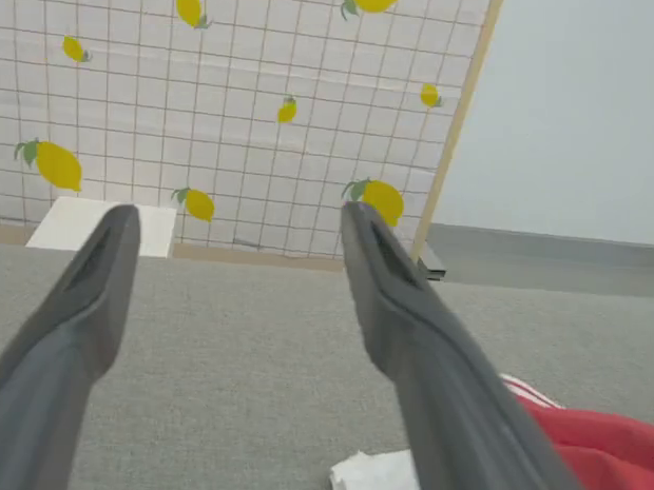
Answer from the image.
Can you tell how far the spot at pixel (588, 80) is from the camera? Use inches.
44.7in
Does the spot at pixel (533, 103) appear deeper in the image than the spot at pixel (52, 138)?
yes
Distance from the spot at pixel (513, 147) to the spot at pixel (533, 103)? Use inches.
3.9in
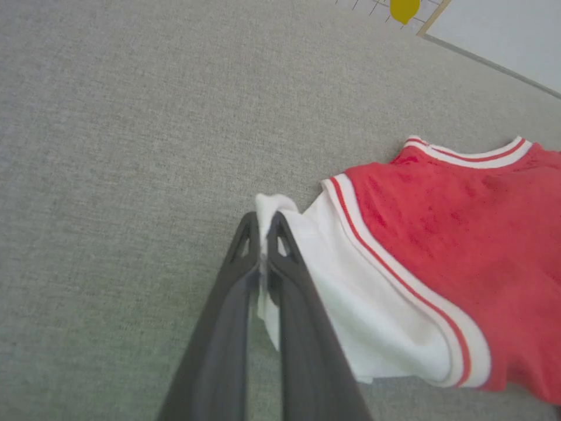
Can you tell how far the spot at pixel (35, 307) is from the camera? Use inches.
4.3in
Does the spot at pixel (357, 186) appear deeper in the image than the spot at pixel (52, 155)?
yes
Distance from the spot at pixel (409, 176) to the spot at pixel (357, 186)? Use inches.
1.6in
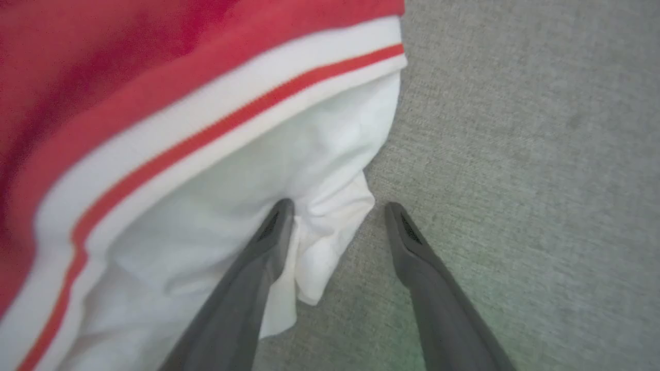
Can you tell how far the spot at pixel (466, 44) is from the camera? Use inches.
3.8in
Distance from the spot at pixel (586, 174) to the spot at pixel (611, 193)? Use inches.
0.4in
